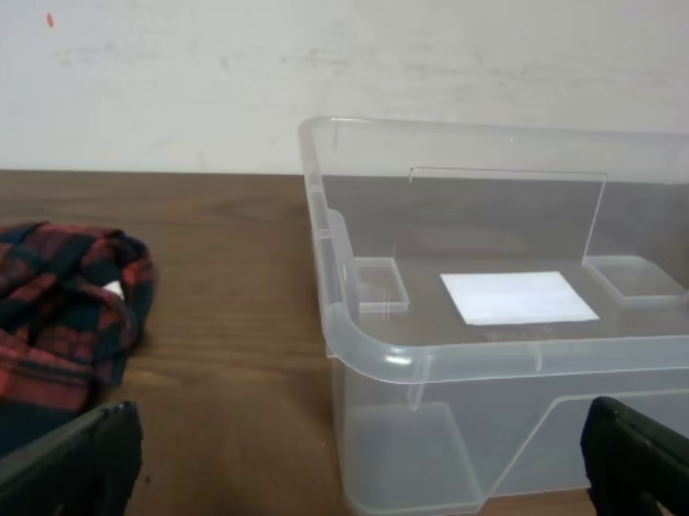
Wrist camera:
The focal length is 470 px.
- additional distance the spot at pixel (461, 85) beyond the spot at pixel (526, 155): 16 centimeters
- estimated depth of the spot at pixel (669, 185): 44 centimeters
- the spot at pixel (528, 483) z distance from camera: 26 centimeters
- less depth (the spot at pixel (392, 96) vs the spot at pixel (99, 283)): the spot at pixel (99, 283)
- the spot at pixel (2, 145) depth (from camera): 55 centimeters
